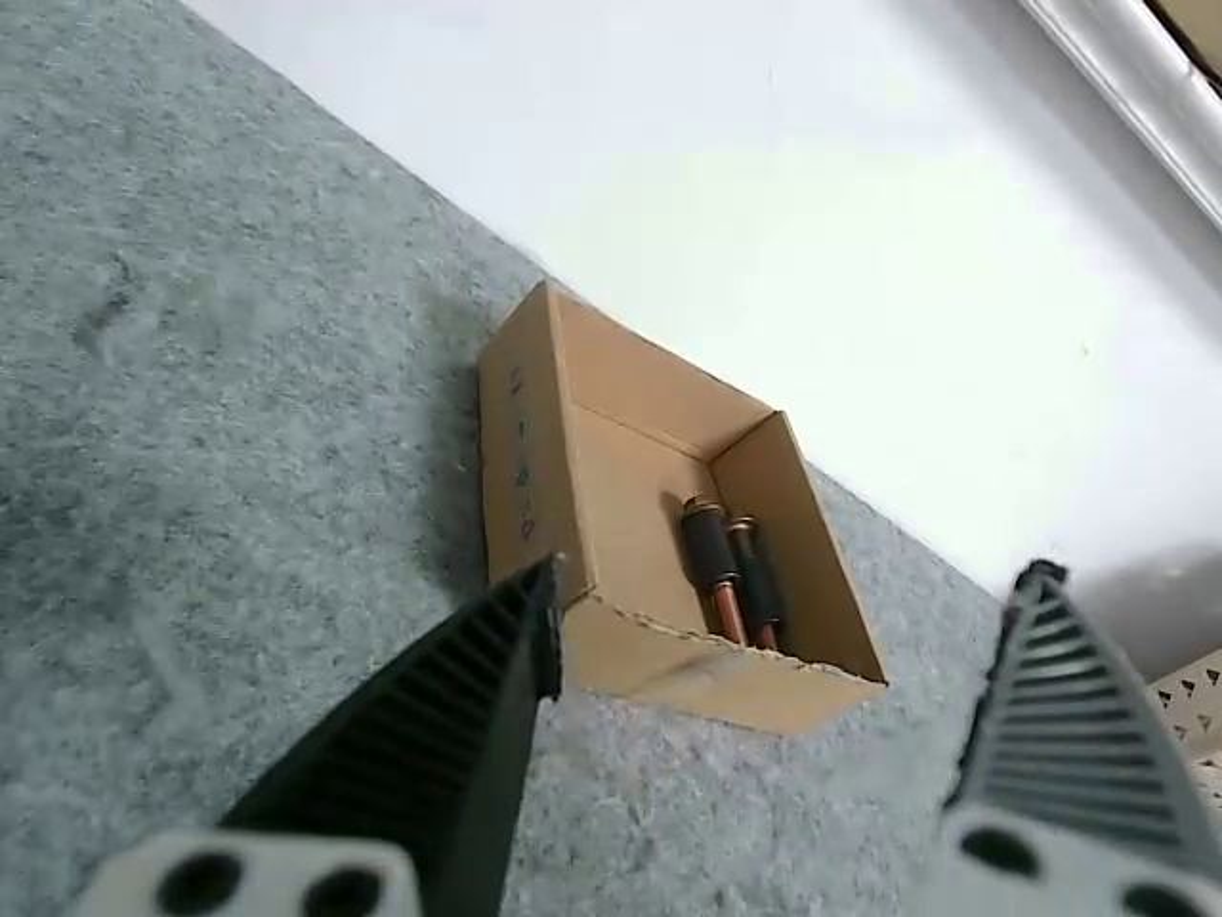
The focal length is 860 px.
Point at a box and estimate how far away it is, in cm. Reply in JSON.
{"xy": [604, 430], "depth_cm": 40.1}
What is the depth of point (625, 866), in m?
0.261
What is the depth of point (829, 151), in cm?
42.2
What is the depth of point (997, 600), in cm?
60.4
